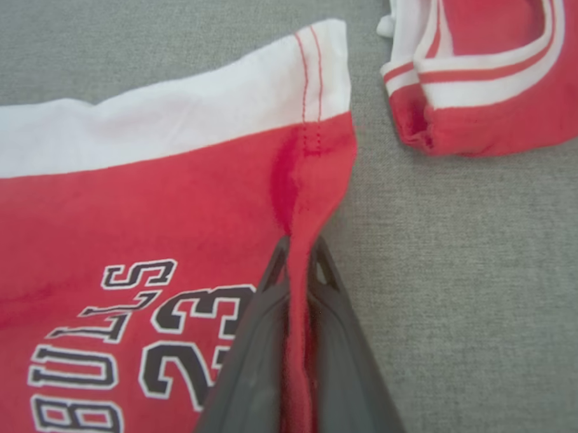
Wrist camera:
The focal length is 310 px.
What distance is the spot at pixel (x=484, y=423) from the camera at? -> 95 mm.
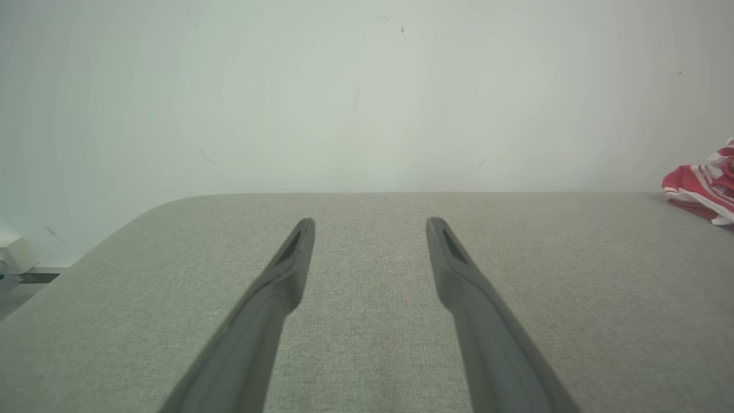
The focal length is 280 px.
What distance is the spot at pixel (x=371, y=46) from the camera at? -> 509 mm.
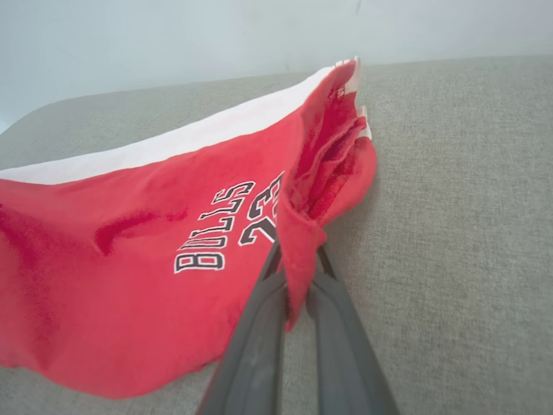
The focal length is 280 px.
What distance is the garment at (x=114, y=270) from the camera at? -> 184 mm.
